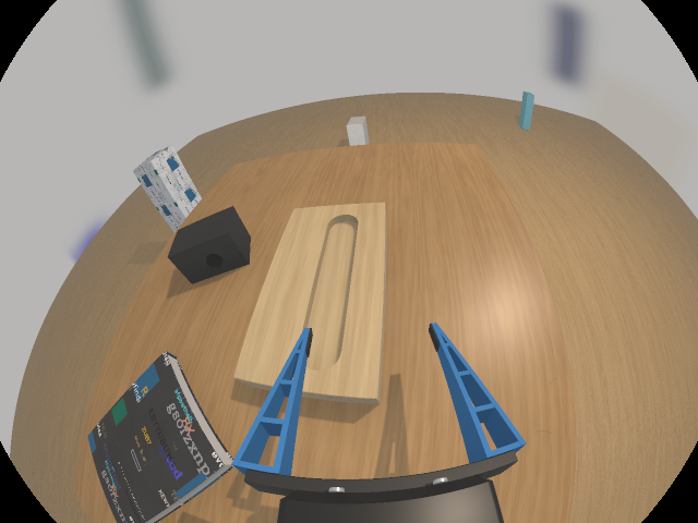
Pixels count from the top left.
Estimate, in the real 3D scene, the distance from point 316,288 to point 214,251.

130 millimeters

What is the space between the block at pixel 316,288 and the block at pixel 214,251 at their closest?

51 millimeters

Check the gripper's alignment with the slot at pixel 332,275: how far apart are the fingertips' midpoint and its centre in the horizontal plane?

66 millimeters

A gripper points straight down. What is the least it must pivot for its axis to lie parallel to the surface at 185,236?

90°

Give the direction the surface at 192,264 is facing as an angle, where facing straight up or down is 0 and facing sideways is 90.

90°

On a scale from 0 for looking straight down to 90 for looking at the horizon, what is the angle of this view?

42°

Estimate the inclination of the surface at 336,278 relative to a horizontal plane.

0°

